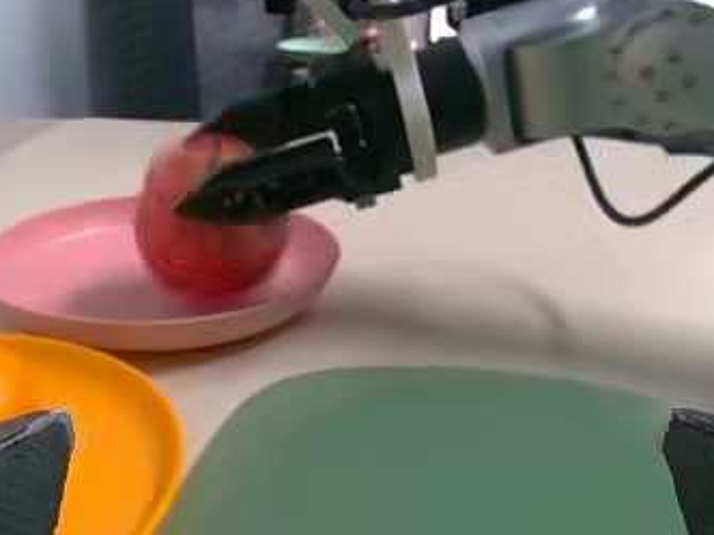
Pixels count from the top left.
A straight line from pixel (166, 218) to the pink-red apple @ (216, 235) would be 2.6 cm long.
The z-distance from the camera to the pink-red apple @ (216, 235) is 39.5 cm.
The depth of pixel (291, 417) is 34.8 cm.
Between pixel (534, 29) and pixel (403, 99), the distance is 6.1 cm.
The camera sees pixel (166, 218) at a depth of 39.9 cm.
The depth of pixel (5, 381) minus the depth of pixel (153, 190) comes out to -12.9 cm.
